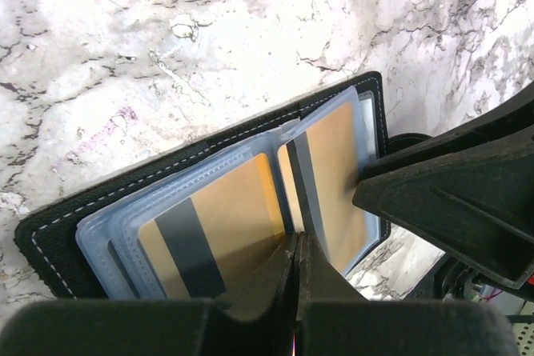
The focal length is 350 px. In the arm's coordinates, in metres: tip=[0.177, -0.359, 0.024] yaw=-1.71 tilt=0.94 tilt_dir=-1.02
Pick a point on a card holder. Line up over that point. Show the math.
Card holder: pixel (104, 218)
Where the gripper would land: (278, 230)
Error right in the picture ≈ -0.070 m
Error up in the picture ≈ 0.030 m
Picture right, in the arm's axes = (cos(yaw), sin(yaw)) = (cos(-1.71), sin(-1.71)) = (-0.139, -0.990)
Picture up, in the arm's axes = (-sin(yaw), cos(yaw)) = (0.990, -0.139)
Move = error right × picture right + error up × picture up = -0.070 × (-0.139, -0.990) + 0.030 × (0.990, -0.139) = (0.039, 0.065) m
New position = tip + move = (0.177, -0.359) + (0.039, 0.065) = (0.216, -0.294) m
Distance to move = √(0.039² + 0.065²) = 0.076 m
Lined up already (within 0.02 m)? 0.076 ≥ 0.02, so no
